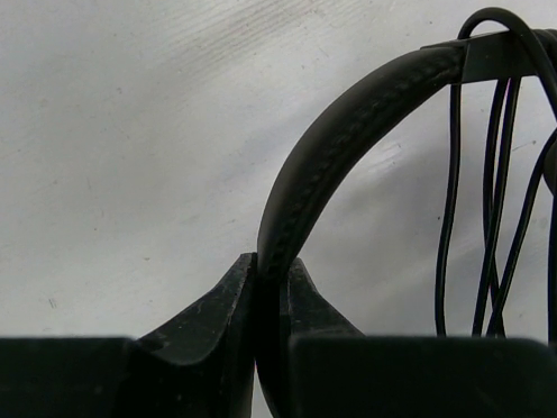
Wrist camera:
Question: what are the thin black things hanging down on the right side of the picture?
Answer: they look like loops of black cable.

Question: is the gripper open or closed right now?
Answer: it's closed, with the fingers pinched around the black band.

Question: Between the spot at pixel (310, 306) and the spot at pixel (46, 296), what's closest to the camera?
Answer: The spot at pixel (310, 306)

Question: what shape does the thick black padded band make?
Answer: a curved arc

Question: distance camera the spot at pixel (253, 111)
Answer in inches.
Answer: 9.9 in

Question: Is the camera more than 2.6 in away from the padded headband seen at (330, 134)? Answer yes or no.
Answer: Yes

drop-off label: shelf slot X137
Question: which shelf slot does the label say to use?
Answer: the label says slot X137.

